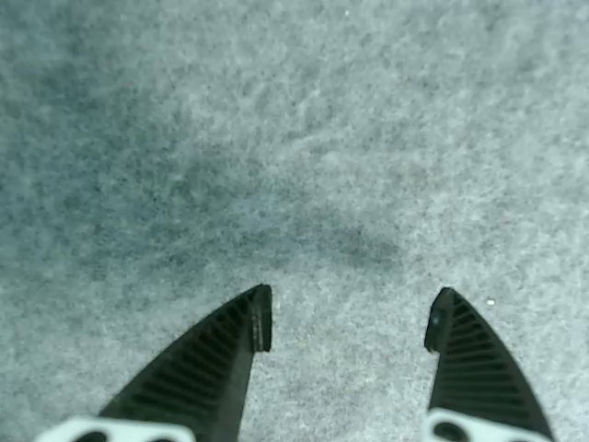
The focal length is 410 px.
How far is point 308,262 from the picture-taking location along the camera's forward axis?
0.136 m

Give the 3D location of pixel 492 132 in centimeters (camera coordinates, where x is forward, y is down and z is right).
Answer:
(12.5, -2.7, 5.6)

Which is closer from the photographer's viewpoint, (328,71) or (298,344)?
(328,71)

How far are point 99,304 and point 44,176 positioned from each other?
0.044m

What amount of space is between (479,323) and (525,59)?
7.7 cm

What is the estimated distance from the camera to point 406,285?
13.8cm

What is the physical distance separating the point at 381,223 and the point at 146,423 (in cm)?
8.6

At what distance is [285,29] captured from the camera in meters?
0.119

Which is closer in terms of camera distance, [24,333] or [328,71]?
[328,71]

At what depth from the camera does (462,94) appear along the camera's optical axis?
0.122 metres

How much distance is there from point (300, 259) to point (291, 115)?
0.045m

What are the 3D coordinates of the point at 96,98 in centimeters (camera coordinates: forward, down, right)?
(12.3, -3.6, -6.2)

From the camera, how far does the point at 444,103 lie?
0.403 ft

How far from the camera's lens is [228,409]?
89 mm

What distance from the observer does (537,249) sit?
134 mm

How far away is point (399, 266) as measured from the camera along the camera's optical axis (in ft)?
0.447

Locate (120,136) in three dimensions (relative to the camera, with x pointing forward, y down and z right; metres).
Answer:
(0.126, -0.026, -0.056)

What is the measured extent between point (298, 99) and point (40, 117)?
77 millimetres

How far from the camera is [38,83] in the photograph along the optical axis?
122mm
